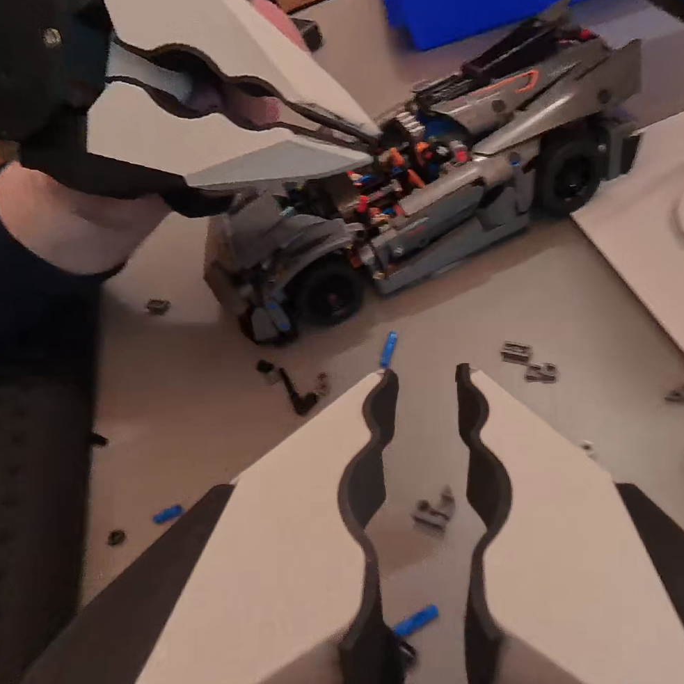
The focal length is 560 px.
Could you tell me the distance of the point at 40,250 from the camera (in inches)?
14.12

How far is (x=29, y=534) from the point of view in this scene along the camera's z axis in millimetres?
303

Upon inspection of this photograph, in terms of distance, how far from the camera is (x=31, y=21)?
226 mm

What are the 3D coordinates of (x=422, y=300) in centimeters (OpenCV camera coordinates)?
(5.4, -2.2, 34.8)

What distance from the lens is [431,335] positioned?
327 mm

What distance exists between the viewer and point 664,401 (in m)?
0.246

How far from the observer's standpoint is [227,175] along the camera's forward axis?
0.689ft

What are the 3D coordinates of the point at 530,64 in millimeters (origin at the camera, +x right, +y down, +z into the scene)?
(116, -159, 346)

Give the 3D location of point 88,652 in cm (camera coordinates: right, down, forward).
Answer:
(-3.0, 3.8, 6.7)

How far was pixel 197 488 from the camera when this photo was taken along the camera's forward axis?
0.311 meters

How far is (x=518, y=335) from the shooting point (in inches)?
11.95

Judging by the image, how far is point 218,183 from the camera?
0.214 m
